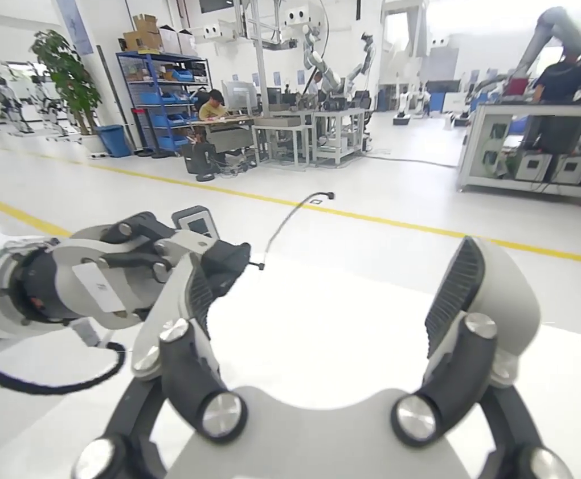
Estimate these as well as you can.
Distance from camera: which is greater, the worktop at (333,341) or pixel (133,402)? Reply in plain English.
Of the worktop at (333,341) and pixel (133,402), the one sitting further away is the worktop at (333,341).
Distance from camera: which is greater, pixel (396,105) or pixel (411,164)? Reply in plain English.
Of pixel (396,105) and pixel (411,164), the one sitting further away is pixel (396,105).
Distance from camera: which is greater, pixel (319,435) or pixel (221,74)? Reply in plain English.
Of pixel (319,435) and pixel (221,74), the one sitting further away is pixel (221,74).
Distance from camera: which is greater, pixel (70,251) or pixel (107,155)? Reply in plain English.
Of pixel (70,251) and pixel (107,155), the one sitting further away is pixel (107,155).
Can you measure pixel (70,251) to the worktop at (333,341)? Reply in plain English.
The worktop at (333,341) lies at a distance from pixel (70,251) of about 0.40 m.
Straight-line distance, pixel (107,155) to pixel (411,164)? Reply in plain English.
A straight line from pixel (107,155) to pixel (411,164) would be 5.48 m long.
